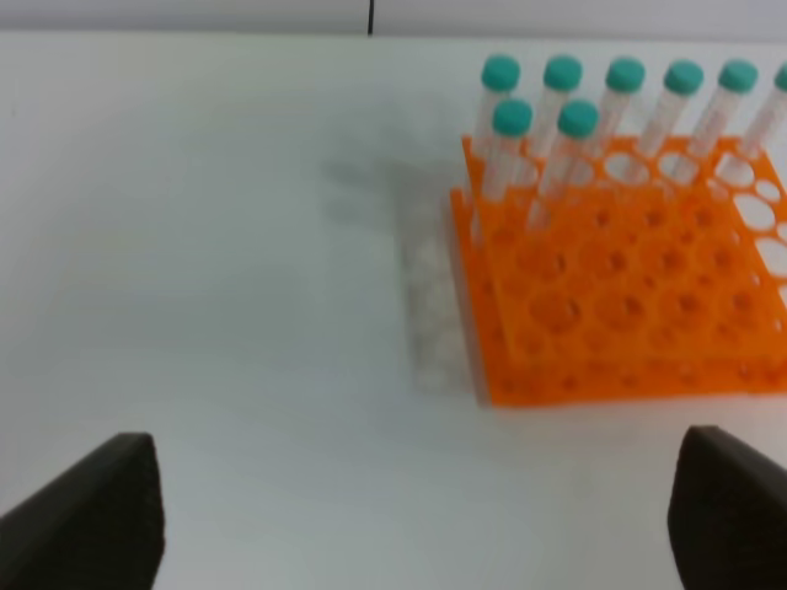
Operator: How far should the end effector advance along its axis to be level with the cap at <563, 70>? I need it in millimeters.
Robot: 331 mm.
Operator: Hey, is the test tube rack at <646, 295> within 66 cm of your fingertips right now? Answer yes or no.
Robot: Yes.
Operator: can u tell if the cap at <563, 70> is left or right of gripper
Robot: Right.
